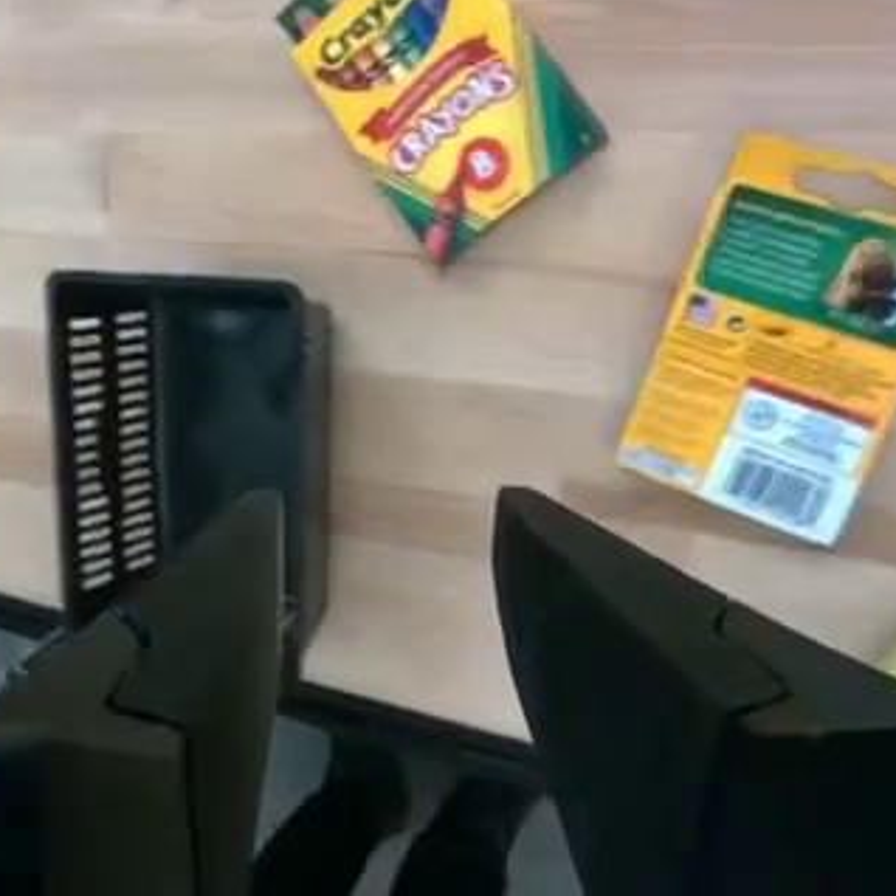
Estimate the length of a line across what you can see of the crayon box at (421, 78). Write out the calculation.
Real size ≈ 7.2 cm
Opposite edges: (344, 135), (515, 11)
Size in pixels = √((515 − 344)² + (135 − 11)²) = 211 px
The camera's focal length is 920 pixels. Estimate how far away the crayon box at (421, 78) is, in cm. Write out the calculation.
Depth = focal length × real size / size in pixels = 920 × 7.2 / 211 = 31.4 cm
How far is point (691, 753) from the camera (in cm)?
6.7
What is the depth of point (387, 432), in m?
0.366
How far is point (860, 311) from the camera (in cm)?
27.6
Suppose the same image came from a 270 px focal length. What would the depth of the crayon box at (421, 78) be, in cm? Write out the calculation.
Depth = focal length × real size / size in pixels = 270 × 7.2 / 211 = 9.2 cm
